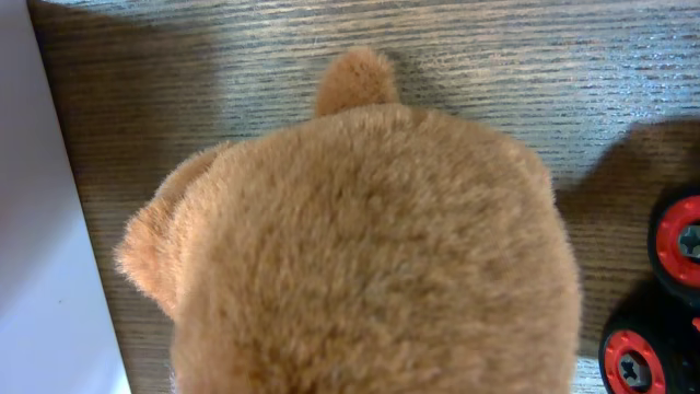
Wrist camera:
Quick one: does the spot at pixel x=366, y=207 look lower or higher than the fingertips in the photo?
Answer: higher
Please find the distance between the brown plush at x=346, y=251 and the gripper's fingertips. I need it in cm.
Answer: 4.6
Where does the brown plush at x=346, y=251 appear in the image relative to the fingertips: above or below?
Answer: above
